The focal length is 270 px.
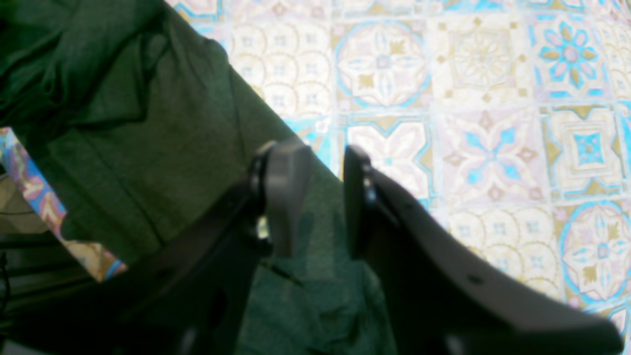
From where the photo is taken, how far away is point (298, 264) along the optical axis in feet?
0.68

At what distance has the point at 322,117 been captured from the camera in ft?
0.75

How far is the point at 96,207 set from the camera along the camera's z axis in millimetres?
204

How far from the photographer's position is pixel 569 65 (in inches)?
9.63

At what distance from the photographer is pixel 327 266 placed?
208mm

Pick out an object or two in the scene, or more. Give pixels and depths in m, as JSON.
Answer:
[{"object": "T-shirt", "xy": [123, 123], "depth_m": 0.216}]

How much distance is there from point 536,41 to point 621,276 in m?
0.22

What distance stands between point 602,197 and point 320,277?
0.25 m

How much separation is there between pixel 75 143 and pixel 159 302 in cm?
23.5

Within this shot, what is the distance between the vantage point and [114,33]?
8.49 inches

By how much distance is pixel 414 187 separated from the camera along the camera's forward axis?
22.3cm

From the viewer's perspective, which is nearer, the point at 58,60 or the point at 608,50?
the point at 58,60

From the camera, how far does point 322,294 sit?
8.09 inches

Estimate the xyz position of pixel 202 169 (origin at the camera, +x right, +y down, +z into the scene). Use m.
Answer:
(-0.089, -0.007, 0.215)

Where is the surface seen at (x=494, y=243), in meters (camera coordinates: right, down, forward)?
(0.146, 0.054, 0.220)

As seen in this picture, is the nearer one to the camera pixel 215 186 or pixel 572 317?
pixel 572 317

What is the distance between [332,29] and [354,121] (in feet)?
0.28
